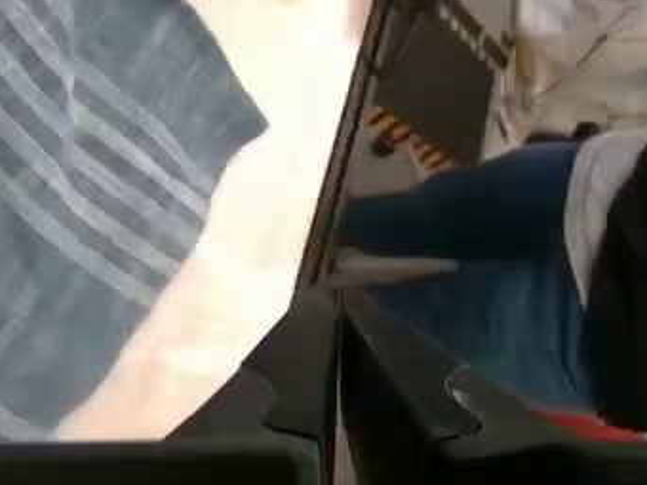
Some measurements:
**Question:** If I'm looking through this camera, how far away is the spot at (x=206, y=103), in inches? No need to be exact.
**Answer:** 12 in.

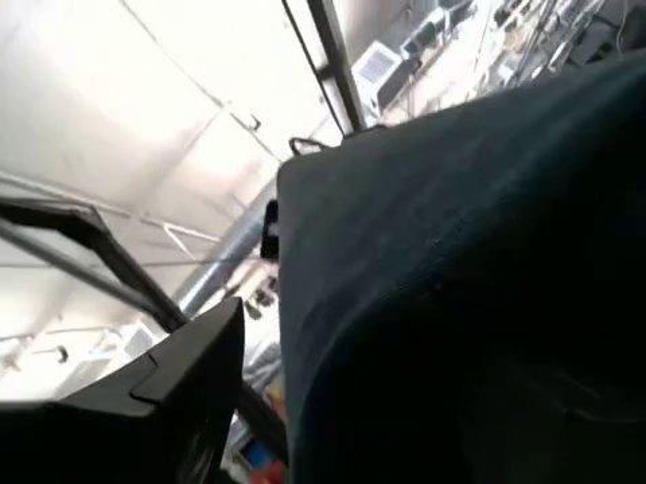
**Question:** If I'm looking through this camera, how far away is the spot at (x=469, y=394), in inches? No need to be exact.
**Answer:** 3 in.

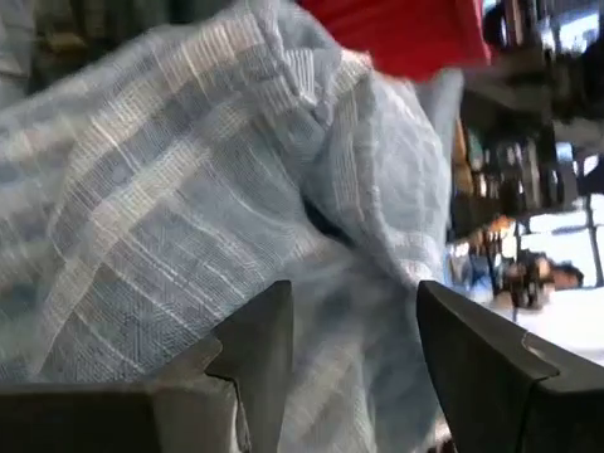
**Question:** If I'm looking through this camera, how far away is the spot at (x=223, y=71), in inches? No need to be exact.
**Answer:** 4 in.

